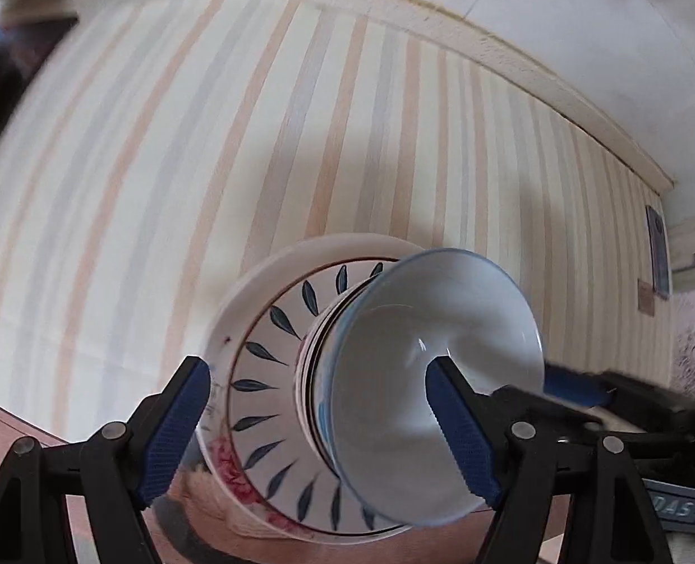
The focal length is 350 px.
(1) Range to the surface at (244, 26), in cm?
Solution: It's roughly 25.0 cm from the lens.
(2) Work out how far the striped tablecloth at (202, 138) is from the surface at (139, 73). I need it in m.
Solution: ~0.101 m
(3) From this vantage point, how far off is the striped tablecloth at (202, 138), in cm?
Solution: About 22.4 cm from the camera.
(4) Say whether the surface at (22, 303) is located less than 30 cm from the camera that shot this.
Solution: yep
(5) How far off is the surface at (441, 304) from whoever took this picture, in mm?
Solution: 148 mm.
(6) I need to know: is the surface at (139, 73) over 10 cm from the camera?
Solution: yep
